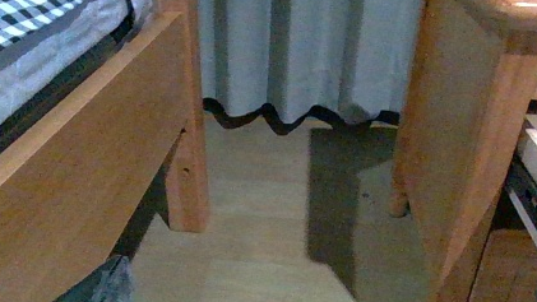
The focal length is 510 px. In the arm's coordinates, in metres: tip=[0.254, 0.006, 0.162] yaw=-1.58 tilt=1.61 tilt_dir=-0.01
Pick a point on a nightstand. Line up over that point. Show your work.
Nightstand: pixel (480, 114)
Spot straight below the gripper: below the picture
Error right in the picture: about 0.176 m
Error up in the picture: about 0.365 m
Picture right, in the arm's axes = (cos(yaw), sin(yaw)) = (cos(-1.58), sin(-1.58)) = (-0.009, -1.000)
Picture up, in the arm's axes = (-sin(yaw), cos(yaw)) = (1.000, -0.009)
Move = error right * picture right + error up * picture up = 0.176 * (-0.009, -1.000) + 0.365 * (1.000, -0.009) = (0.363, -0.179) m
Goal = tip + move = (0.254, 0.006) + (0.363, -0.179) = (0.617, -0.173) m
Distance to move = sqrt(0.363^2 + (-0.179)^2) = 0.405 m
Already lined up (within 0.02 m)? 0.405 >= 0.02, so no
